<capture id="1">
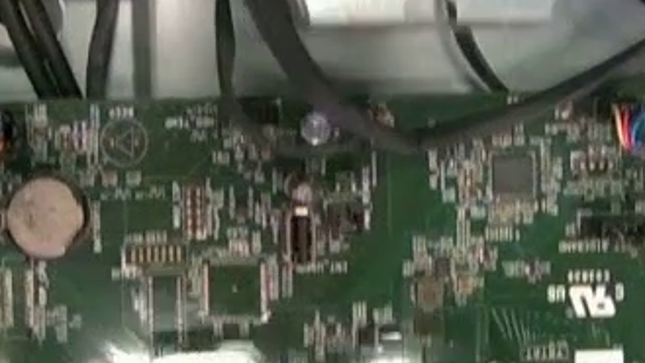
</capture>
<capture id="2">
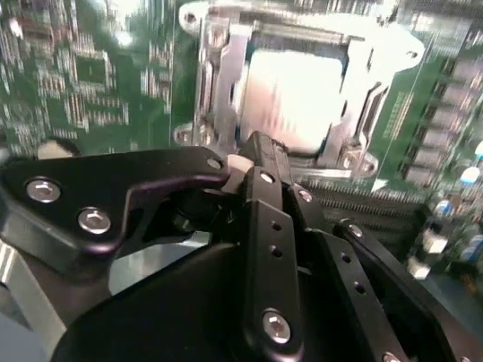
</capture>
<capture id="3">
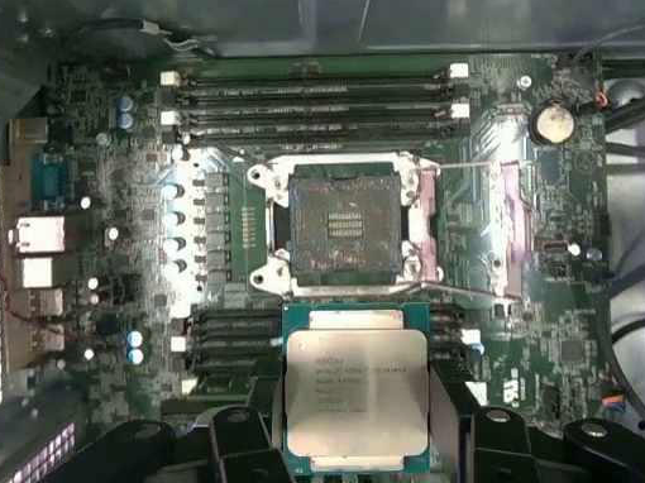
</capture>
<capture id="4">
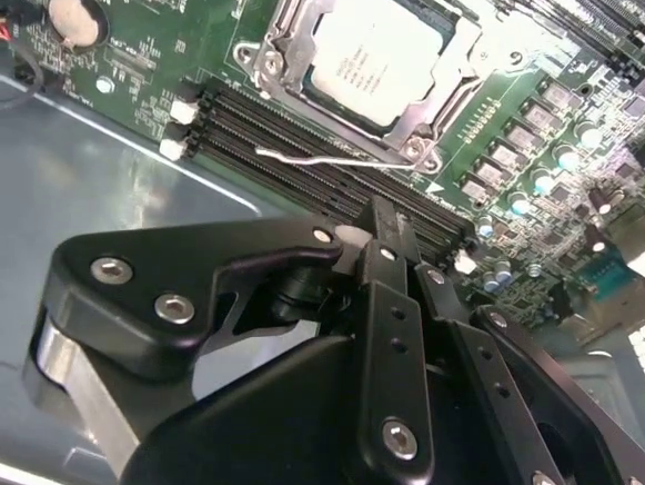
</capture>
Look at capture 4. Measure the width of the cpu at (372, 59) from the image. It's about 1.9 inches across.
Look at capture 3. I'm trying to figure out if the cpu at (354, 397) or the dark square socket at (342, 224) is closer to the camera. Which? It's the cpu.
